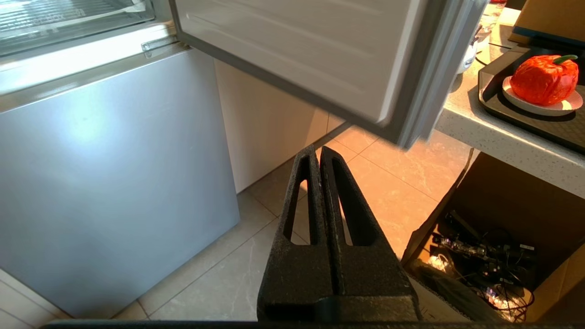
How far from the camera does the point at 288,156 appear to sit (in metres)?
1.49

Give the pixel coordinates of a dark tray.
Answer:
(526, 116)

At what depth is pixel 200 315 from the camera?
1047 millimetres
